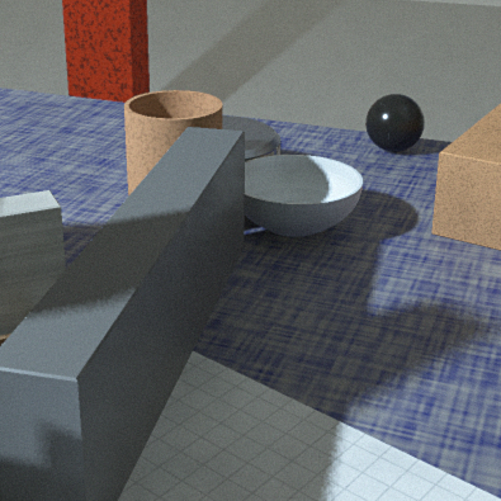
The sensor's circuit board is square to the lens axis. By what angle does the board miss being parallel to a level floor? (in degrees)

64°

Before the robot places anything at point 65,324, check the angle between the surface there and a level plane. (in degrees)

0°

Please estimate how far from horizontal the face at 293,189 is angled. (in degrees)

46°

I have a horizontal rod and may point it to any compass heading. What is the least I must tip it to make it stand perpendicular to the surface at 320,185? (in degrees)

36°

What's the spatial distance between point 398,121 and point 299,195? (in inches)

4.7 in

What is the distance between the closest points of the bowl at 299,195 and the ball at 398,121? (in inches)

3.8 in

